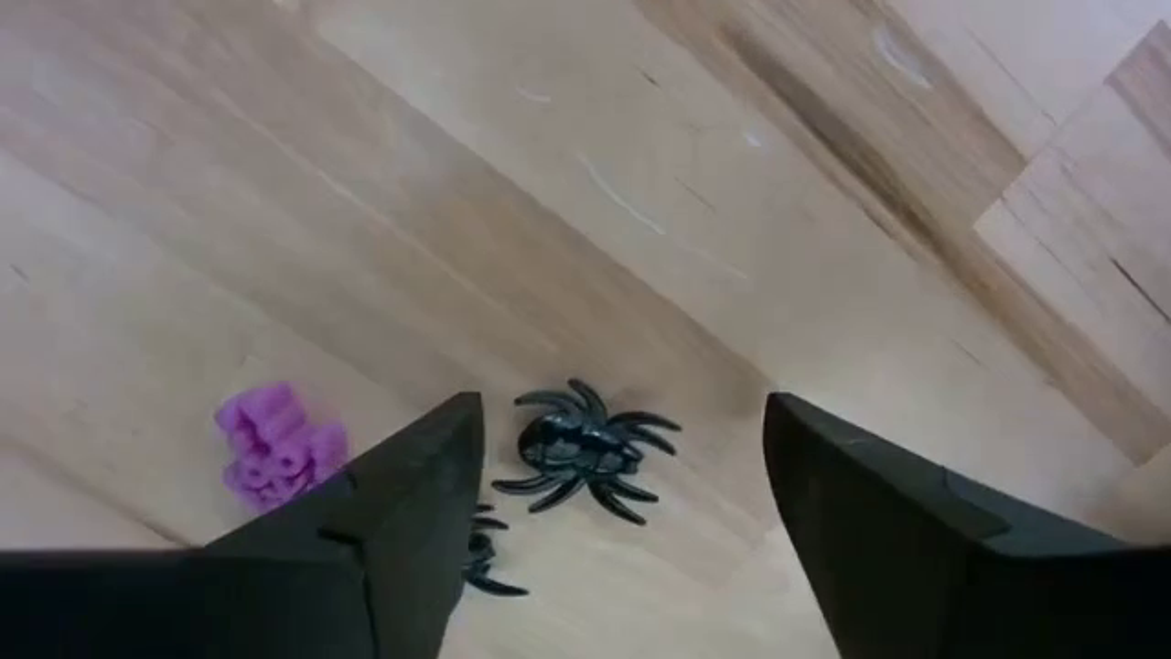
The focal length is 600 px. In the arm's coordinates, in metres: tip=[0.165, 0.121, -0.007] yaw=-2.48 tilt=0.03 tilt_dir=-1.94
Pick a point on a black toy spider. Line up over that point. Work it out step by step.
Black toy spider: at (575, 445)
Going straight down, the gripper lands at: (638, 420)
Error right in the picture ≈ -0.012 m
Error up in the picture ≈ -0.004 m
Picture right, in the arm's axes = (cos(yaw), sin(yaw)) = (cos(-2.48), sin(-2.48)) = (-0.789, -0.614)
Picture up, in the arm's axes = (-sin(yaw), cos(yaw)) = (0.614, -0.789)
Move = error right × picture right + error up × picture up = -0.012 × (-0.789, -0.614) + (-0.004) × (0.614, -0.789) = (0.007, 0.011) m
New position = tip + move = (0.165, 0.121) + (0.007, 0.011) = (0.172, 0.132) m
Distance to move = √(0.007² + 0.011²) = 0.013 m
Already lined up (within 0.02 m)? 0.013 < 0.02, so yes
